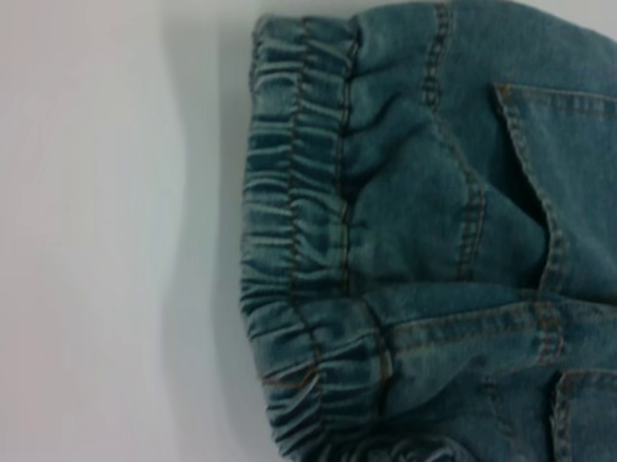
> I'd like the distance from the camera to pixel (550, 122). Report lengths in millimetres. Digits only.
307
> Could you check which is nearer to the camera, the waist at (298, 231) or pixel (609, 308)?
waist at (298, 231)
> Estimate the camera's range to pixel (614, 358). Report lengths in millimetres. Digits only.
277
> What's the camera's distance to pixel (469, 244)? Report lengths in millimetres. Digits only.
258
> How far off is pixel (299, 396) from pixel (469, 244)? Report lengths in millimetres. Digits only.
102
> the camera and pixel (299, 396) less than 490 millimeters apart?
Yep
